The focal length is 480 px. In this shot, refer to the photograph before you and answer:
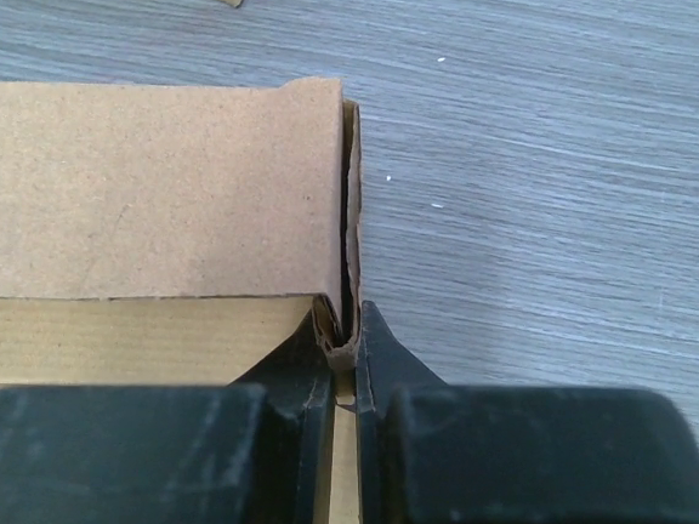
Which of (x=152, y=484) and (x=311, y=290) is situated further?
(x=311, y=290)

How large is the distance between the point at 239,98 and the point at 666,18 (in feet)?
0.678

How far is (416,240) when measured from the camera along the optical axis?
0.180 m

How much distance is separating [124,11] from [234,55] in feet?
0.174

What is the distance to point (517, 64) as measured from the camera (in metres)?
0.196

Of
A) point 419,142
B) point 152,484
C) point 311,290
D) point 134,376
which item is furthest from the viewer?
point 419,142

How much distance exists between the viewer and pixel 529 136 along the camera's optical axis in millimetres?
189

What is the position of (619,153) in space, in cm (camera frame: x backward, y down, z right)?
(-18.8, -4.4, 10.9)

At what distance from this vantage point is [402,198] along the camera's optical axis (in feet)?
0.603

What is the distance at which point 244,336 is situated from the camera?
170 millimetres

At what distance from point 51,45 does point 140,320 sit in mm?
126

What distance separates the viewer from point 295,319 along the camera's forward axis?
17.2 cm

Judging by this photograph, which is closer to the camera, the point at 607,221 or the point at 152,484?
the point at 152,484

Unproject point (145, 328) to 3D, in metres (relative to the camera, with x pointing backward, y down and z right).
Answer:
(-0.170, 0.024, -0.073)

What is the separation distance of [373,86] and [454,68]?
0.115ft

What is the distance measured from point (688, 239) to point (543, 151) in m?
0.065

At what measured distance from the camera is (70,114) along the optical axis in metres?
0.091

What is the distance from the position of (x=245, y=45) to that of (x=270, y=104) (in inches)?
4.93

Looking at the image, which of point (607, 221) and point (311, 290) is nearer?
point (311, 290)

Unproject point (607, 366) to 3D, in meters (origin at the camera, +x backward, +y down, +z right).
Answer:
(-0.171, 0.038, 0.094)

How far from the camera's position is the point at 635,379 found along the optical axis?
17.0 centimetres

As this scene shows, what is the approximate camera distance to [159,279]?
7.7 centimetres

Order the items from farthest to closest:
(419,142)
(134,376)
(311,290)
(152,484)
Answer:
1. (419,142)
2. (134,376)
3. (311,290)
4. (152,484)
